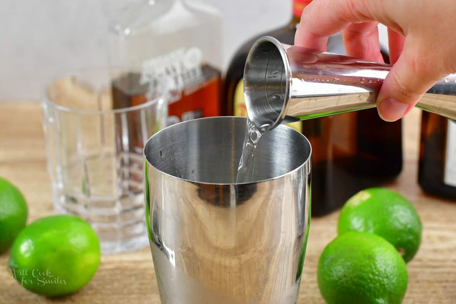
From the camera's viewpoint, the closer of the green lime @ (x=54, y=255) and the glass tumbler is the green lime.
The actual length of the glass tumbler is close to 121mm.
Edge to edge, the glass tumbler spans 78mm.
